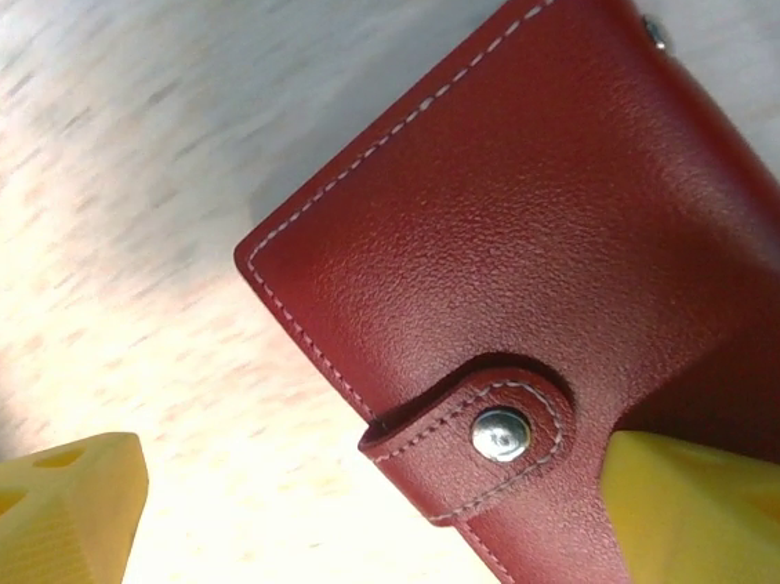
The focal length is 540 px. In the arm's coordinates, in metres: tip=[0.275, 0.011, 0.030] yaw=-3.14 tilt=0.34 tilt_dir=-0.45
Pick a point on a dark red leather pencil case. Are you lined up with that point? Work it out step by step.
Dark red leather pencil case: at (541, 227)
Where the gripper would land: (382, 439)
Error right in the picture ≈ 0.024 m
Error up in the picture ≈ 0.041 m
Picture right, in the arm's axes = (cos(yaw), sin(yaw)) = (cos(-3.14), sin(-3.14)) = (-1.000, -0.002)
Picture up, in the arm's axes = (-sin(yaw), cos(yaw)) = (0.002, -1.000)
Move = error right × picture right + error up × picture up = 0.024 × (-1.000, -0.002) + 0.041 × (0.002, -1.000) = (-0.024, -0.041) m
New position = tip + move = (0.275, 0.011) + (-0.024, -0.041) = (0.251, -0.030) m
Distance to move = √((-0.024)² + (-0.041)²) = 0.048 m
Lined up (within 0.02 m)? 0.048 ≥ 0.02, so no
